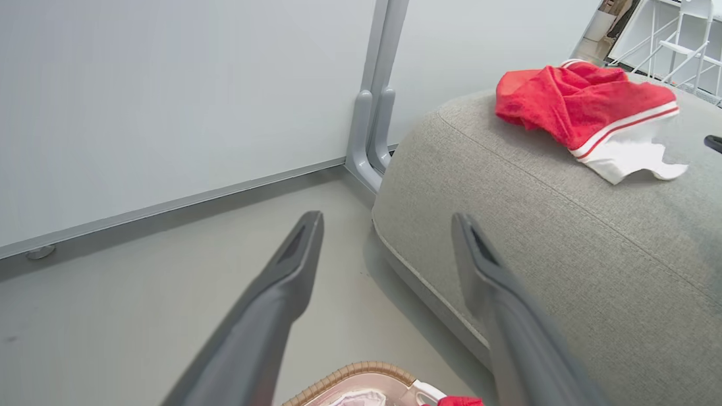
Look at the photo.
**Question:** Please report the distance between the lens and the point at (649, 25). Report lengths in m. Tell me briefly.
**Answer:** The point at (649, 25) has a depth from the camera of 2.600 m.

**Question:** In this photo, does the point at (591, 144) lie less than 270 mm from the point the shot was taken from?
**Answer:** No

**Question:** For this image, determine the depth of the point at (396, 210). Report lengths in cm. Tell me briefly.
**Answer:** In this image, the depth of the point at (396, 210) is roughly 49.4 cm.

